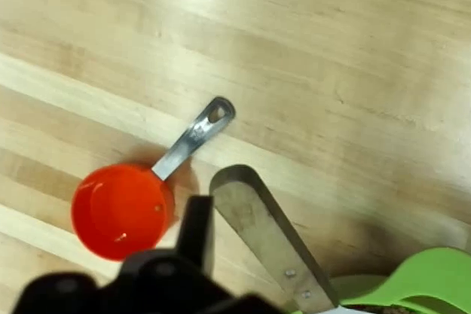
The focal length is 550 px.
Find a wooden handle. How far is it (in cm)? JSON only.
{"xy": [246, 203], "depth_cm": 28.0}
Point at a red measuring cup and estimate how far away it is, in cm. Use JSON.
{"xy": [122, 205], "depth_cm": 45.1}
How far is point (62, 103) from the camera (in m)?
0.45
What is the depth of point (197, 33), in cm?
40.6
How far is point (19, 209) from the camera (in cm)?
48.0
